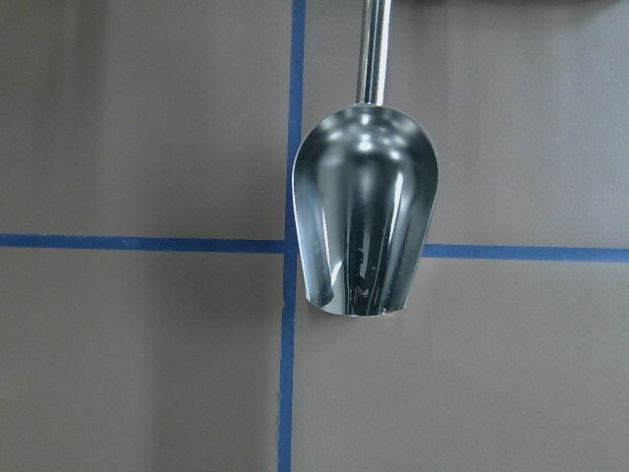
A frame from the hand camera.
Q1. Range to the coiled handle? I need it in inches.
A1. I'd need a view that shows the coiled handle, and this one doesn't.

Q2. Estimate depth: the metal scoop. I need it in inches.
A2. It's 12.2 inches away.

